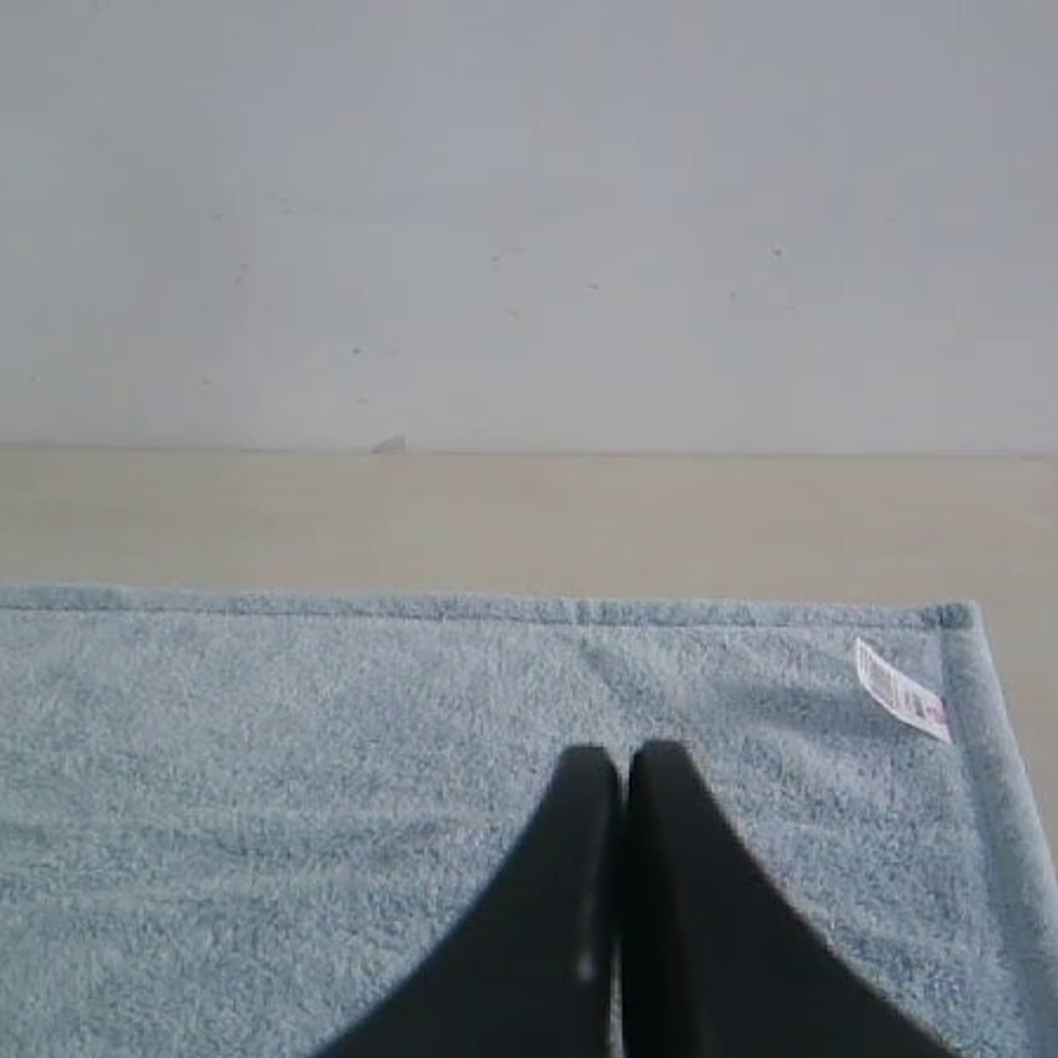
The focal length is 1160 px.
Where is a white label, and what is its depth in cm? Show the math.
Position in the image: (910, 701)
Opposite edges: (857, 662), (948, 729)
Span in the image = sqrt((948 - 857)^2 + (729 - 662)^2) = 113 px
True span ≈ 4.9 cm
Depth = focal length * true span / span in the image = 1160 * 4.9 / 113 = 50.3 cm
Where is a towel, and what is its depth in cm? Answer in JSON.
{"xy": [189, 823], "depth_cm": 42.2}
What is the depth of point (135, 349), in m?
0.702
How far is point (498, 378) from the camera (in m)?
0.689
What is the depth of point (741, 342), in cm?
66.1
